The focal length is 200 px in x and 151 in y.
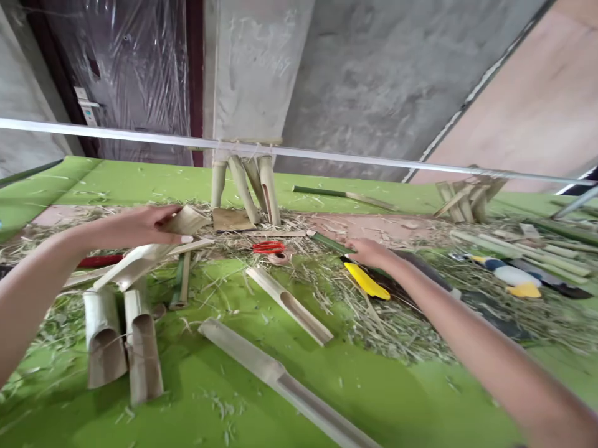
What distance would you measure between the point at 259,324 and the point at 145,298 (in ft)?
0.607

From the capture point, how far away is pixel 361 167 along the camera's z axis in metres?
2.671

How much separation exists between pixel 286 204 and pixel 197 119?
1.371 meters

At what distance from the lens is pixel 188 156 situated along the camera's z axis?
1.659 meters

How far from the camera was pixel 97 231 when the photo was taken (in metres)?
0.167

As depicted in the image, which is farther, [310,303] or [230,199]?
[230,199]

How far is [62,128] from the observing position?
357 millimetres

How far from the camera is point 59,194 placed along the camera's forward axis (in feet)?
1.553

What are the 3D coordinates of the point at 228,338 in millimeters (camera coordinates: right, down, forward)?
(-94, 203, 252)

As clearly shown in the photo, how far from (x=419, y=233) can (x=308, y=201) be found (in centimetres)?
43.0

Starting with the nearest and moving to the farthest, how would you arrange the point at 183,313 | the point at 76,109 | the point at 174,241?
the point at 174,241, the point at 183,313, the point at 76,109

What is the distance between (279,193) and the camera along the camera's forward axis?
905mm

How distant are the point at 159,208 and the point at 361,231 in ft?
2.086

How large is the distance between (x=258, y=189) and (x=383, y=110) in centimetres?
226.8

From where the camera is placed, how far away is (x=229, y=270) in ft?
1.287

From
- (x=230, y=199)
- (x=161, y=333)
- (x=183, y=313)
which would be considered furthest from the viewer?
(x=230, y=199)

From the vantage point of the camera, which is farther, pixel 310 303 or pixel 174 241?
pixel 310 303

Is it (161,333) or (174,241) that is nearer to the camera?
(174,241)

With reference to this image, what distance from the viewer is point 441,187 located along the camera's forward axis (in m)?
1.005

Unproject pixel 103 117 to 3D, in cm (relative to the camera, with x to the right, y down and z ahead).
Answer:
(-142.0, -104.7, 118.2)

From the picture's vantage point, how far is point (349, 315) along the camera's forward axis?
38.0cm

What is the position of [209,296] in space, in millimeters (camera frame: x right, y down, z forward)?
(-158, 170, 326)

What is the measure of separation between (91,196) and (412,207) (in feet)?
4.372
